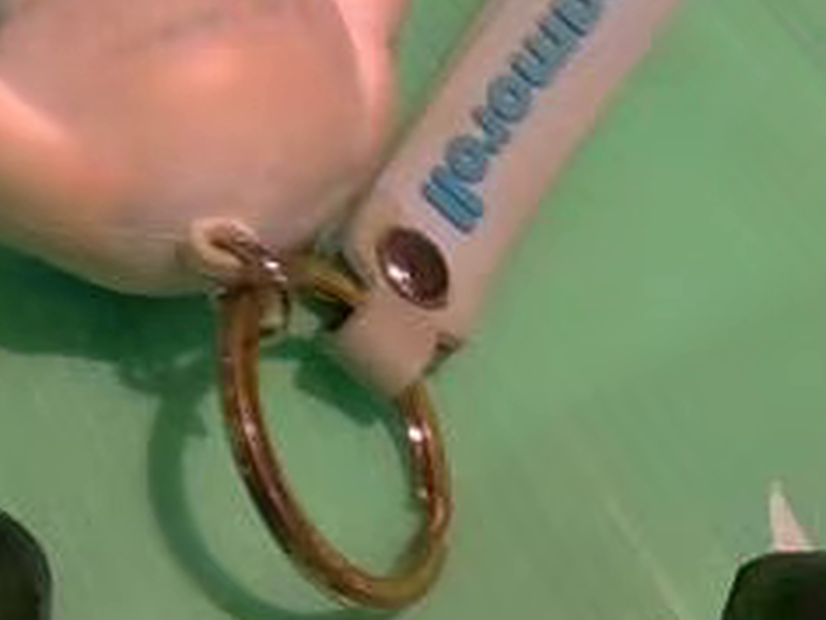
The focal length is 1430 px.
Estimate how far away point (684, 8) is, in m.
0.160
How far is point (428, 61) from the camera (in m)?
0.152
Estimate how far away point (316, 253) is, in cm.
12.5
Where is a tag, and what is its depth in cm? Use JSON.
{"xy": [575, 19], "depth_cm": 14.3}
